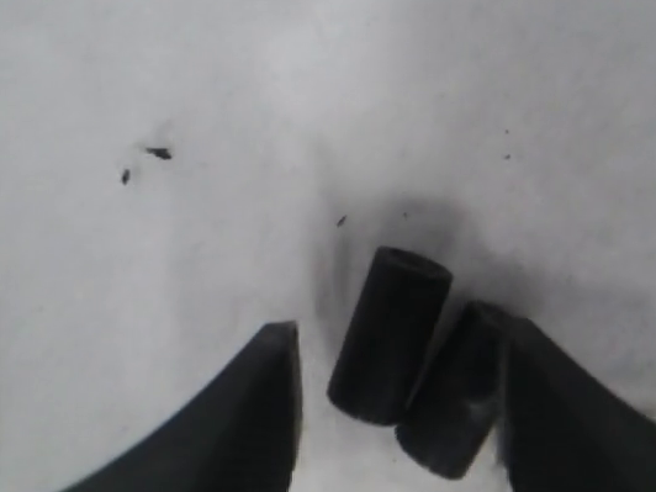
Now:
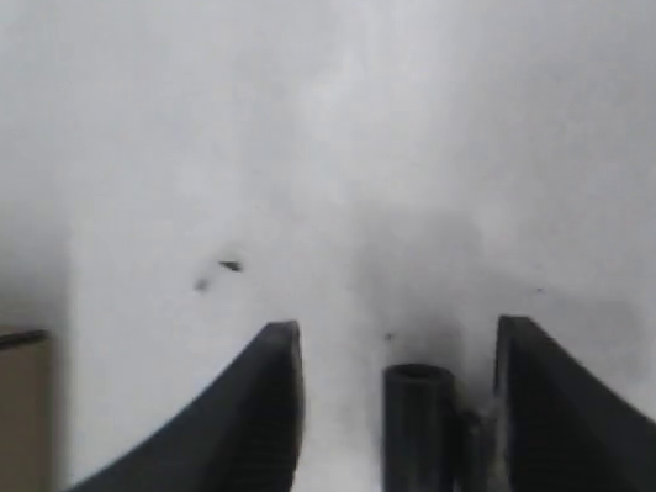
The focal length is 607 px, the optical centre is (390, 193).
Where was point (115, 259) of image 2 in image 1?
[21, 150]
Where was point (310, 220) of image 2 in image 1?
[250, 96]
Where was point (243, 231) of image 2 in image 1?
[172, 111]
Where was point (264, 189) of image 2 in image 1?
[194, 60]
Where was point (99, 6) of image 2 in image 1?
out of view
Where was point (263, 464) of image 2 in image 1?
on the gripper
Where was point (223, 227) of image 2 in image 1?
[148, 108]
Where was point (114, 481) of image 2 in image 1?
on the gripper
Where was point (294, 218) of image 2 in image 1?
[231, 95]
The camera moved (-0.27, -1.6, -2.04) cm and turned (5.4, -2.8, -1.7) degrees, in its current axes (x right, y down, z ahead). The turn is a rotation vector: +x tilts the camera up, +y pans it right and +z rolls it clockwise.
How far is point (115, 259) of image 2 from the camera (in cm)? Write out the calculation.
Same point in image 1: (21, 150)
Lens distortion: small
Corrected for the turn = (21, 150) rotated by (-5.4, 2.8, 1.7) degrees = (62, 198)
Disparity in y = 198 - 259 = -61 px
Pixels from centre = 198 - 193 = 5 px
Depth = (focal length * move down - pixels from centre * move ahead) / disparity = (607 * (-1.6) - 5 * (-2.04)) / (-61) = (-971.2 - (-10.2)) / (-61) = -961 / (-61) = 15.8 cm
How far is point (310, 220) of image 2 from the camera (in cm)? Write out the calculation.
Same point in image 1: (250, 96)
Lens distortion: small
Corrected for the turn = (250, 96) rotated by (-5.4, 2.8, 1.7) degrees = (284, 151)
Disparity in y = 151 - 220 = -69 px
Pixels from centre = 151 - 193 = -42 px
Depth = (focal length * move down - pixels from centre * move ahead) / disparity = (607 * (-1.6) - (-42) * (-2.04)) / (-69) = (-971.2 - 85.68) / (-69) = -1056.88 / (-69) = 15.3 cm
